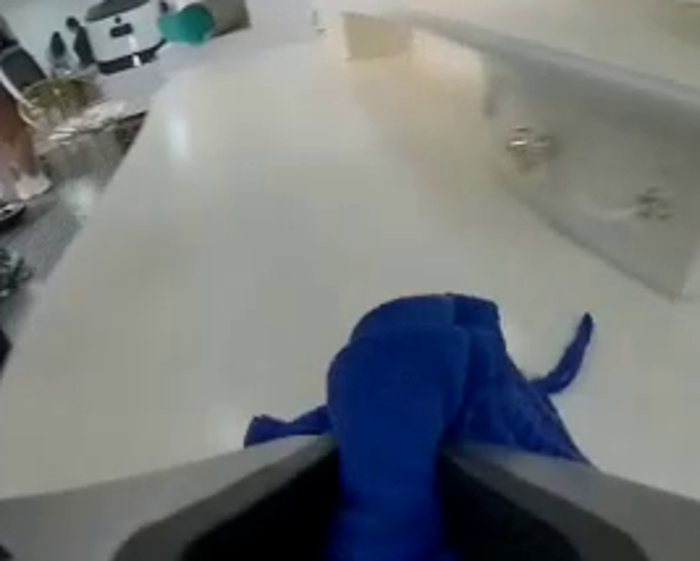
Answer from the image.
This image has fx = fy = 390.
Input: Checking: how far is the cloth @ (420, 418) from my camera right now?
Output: 10 cm.
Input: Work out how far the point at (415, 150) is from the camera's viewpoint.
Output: 29 cm.
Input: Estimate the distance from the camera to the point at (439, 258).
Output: 19 cm.
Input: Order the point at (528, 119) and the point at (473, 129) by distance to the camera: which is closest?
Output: The point at (528, 119).
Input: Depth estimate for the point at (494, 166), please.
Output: 25 cm.
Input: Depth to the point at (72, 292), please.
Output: 21 cm.
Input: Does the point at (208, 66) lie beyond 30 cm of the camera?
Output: Yes.
